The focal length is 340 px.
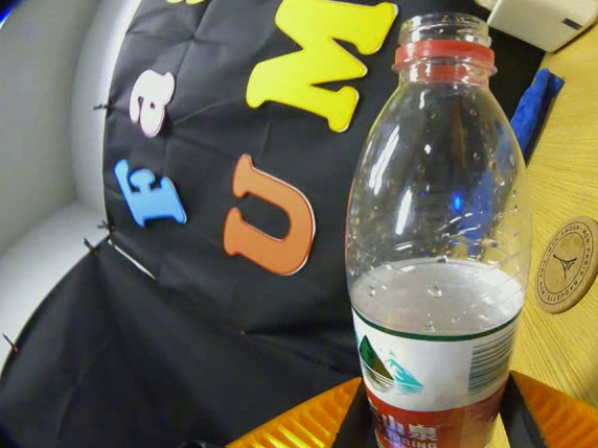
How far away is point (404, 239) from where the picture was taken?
0.276 feet

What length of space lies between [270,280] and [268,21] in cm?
75.0

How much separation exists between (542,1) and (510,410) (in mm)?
544

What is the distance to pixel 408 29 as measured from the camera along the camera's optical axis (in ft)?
0.27

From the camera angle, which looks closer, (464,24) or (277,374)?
(464,24)

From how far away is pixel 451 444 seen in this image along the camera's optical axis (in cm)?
9.2

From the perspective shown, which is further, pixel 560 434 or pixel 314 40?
pixel 314 40

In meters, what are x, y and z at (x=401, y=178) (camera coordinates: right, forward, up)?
(0.026, 0.083, 0.014)

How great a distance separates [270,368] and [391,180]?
90.5 centimetres

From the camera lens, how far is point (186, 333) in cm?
95.2

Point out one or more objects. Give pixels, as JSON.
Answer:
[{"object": "round coaster", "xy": [568, 250]}, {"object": "water bottle", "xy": [438, 256]}]

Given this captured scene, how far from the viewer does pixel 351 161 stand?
0.69 m

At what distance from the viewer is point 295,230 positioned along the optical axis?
2.657ft

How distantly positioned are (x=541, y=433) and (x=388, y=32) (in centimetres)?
74.1

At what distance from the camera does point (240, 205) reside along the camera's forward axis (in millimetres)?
863

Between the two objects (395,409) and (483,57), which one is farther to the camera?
(395,409)

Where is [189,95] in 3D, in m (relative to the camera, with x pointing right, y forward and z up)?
(-0.346, 0.855, 0.395)

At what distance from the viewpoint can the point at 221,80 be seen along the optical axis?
0.79 metres
